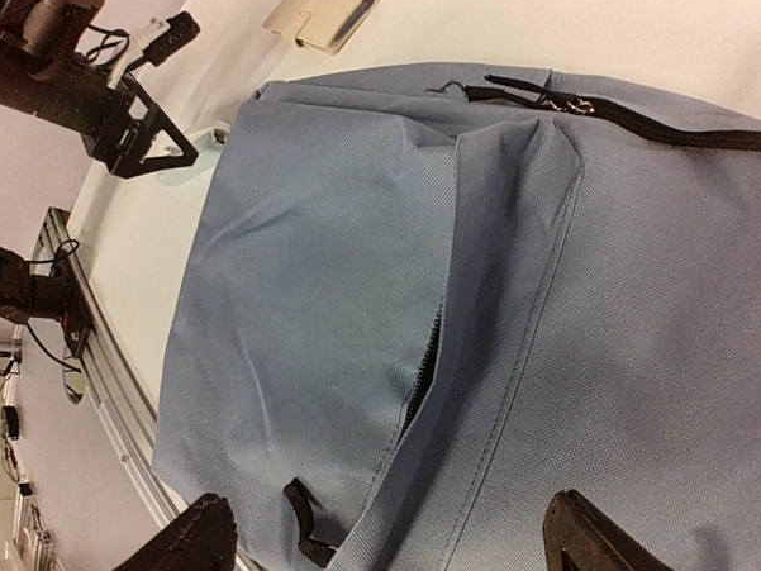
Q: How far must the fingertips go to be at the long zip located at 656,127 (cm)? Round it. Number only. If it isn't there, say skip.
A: 19
